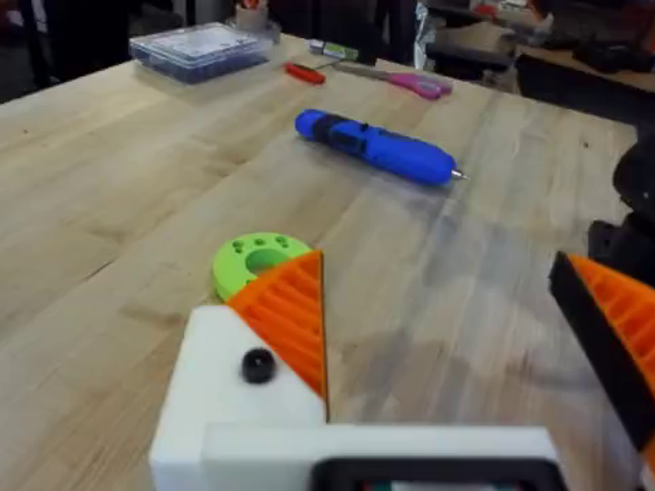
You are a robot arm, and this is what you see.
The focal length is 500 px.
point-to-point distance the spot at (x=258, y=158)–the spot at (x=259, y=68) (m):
0.312
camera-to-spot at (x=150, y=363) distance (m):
0.339
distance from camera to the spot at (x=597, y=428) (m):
0.347
